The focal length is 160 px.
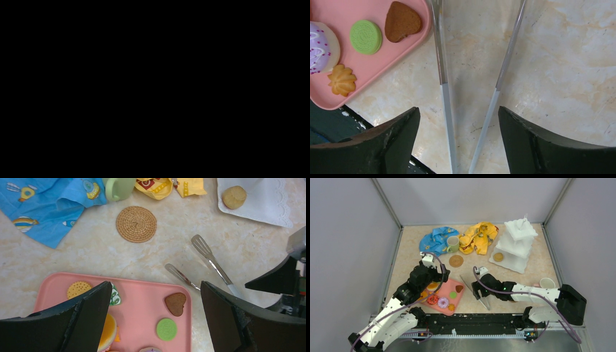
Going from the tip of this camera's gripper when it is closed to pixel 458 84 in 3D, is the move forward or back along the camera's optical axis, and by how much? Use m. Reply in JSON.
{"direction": "forward", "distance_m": 0.051}

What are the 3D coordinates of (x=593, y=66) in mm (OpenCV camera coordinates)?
(144, -24, 170)

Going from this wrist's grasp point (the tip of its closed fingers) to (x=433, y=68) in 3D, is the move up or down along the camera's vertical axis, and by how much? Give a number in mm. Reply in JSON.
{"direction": "up", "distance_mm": 46}

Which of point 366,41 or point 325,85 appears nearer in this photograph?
point 366,41

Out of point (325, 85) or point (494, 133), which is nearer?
point (494, 133)

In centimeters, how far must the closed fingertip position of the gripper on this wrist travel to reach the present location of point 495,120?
6.9

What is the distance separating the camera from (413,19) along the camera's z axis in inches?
7.34

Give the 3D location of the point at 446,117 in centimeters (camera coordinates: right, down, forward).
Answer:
(-2.2, 3.9, 20.9)

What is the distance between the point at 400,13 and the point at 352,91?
130 millimetres

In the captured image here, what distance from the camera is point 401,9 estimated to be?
188mm

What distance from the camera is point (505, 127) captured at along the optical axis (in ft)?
0.413

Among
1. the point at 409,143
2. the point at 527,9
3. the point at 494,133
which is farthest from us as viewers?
the point at 494,133

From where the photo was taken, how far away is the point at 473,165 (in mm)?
211

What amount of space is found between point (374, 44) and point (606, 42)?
27.0 centimetres

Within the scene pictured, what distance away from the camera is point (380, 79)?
220mm

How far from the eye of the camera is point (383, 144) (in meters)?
0.078

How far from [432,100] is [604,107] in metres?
0.204

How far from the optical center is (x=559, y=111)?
18.2 centimetres

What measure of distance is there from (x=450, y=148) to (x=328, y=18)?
25.0 cm

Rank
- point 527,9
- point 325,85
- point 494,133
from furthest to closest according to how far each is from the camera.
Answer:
point 325,85 > point 494,133 > point 527,9

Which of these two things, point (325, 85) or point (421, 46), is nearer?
point (421, 46)

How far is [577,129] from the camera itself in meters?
0.181

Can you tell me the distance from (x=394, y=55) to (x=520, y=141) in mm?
185

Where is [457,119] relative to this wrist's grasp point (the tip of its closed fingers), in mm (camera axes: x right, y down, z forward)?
(-3, 21, 57)

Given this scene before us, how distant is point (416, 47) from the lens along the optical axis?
20.4 centimetres

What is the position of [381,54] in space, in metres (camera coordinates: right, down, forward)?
(-0.111, -0.045, 0.211)

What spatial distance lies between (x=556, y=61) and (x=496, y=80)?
70 mm
